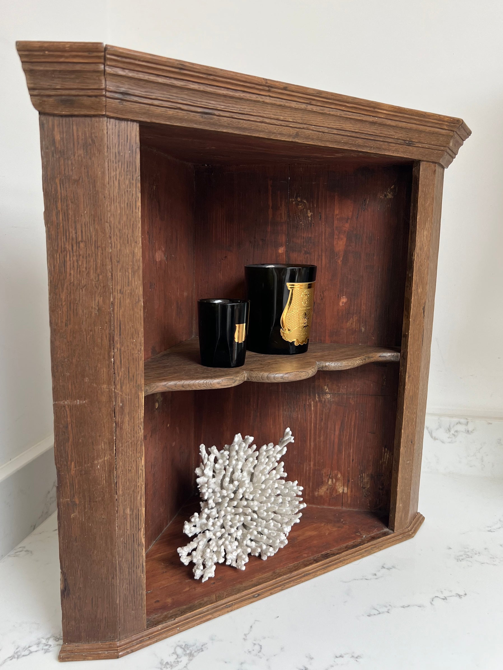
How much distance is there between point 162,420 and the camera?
869 millimetres

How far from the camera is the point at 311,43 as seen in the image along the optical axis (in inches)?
43.8

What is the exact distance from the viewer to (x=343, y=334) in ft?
3.15

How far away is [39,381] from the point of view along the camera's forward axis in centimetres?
100

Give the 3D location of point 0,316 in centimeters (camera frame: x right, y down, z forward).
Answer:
(-39, -3, 88)

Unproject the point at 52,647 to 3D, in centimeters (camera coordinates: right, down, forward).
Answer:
(-23, 36, 66)

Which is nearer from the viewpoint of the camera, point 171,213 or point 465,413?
point 171,213

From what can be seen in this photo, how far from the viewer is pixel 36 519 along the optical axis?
0.95m

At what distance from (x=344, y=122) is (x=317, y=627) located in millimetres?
623

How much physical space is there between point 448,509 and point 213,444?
44 centimetres

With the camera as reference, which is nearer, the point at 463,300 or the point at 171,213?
the point at 171,213

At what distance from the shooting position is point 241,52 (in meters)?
1.13

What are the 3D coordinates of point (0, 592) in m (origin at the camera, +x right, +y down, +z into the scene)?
(-0.34, 0.35, 0.76)

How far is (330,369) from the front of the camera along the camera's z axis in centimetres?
81

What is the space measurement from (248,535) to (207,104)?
578 mm

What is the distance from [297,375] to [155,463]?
10.7 inches

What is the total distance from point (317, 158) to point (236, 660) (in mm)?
657

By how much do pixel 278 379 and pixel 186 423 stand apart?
0.98 ft

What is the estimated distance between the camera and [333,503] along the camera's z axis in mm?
997

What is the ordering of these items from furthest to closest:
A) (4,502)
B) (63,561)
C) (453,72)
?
(453,72) → (4,502) → (63,561)

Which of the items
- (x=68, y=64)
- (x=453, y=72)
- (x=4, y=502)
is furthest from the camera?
(x=453, y=72)

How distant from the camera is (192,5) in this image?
1136 millimetres

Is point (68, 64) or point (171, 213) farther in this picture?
point (171, 213)
